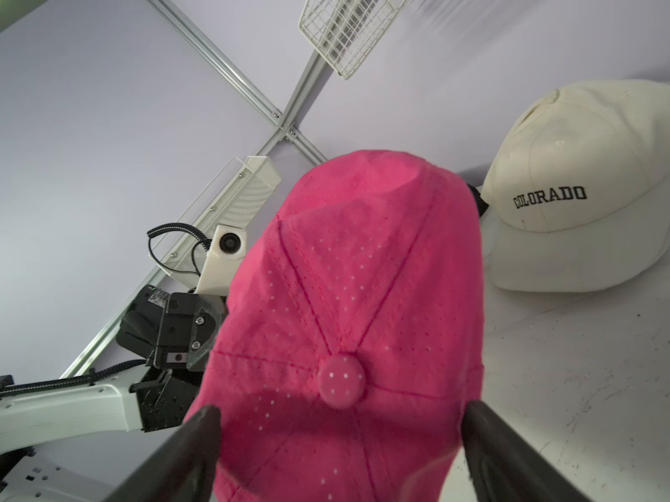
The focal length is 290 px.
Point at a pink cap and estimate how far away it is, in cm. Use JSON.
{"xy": [341, 380], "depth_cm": 8.5}
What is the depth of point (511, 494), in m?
0.072
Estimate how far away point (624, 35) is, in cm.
33.4
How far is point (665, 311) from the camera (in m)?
0.245
